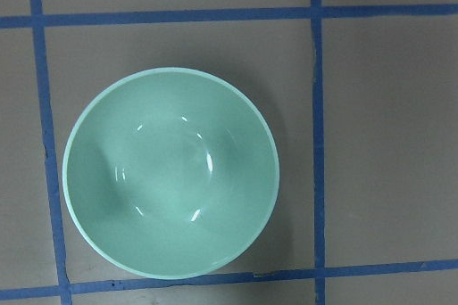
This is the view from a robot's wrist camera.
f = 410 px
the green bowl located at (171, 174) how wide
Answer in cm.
Roughly 15.3 cm
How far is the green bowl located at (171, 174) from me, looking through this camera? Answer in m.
Roughly 0.362 m
